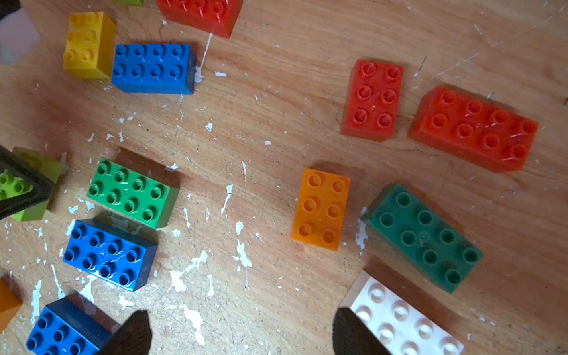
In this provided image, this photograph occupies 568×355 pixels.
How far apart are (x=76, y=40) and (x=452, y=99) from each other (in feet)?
0.965

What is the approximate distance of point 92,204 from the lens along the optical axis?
0.690 ft

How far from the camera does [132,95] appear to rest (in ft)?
0.722

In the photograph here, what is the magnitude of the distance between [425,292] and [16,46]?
31.1 cm

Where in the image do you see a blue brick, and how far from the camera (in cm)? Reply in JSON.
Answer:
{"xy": [67, 342], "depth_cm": 18.1}

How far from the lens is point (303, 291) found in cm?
20.4

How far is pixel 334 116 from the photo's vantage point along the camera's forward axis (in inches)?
8.55

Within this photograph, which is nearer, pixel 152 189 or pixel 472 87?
pixel 152 189

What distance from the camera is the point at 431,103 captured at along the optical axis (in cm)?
19.7

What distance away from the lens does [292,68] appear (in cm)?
22.1

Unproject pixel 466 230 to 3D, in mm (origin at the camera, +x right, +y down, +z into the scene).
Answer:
(124, 34, 208)

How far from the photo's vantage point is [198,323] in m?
0.201

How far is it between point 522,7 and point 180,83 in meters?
0.260

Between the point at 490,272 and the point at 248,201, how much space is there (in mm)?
171

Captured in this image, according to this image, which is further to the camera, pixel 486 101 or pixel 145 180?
pixel 486 101

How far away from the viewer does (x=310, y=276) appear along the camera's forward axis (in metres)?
0.205

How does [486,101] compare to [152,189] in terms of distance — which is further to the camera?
[486,101]

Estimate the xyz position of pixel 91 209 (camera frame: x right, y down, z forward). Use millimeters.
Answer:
(-167, 26, 210)

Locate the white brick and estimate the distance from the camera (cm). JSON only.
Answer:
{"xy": [403, 329], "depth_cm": 18.3}
